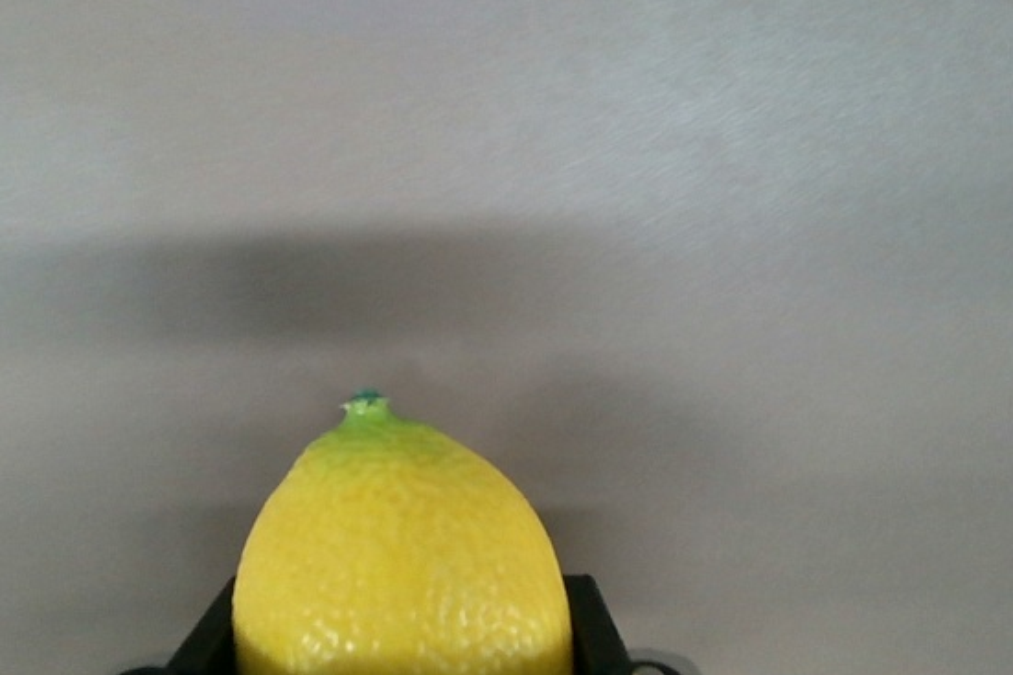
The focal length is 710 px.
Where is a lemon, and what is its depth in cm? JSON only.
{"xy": [401, 618], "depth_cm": 11.6}
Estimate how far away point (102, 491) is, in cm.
19.3
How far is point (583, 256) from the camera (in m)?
0.171
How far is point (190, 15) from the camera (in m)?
0.166
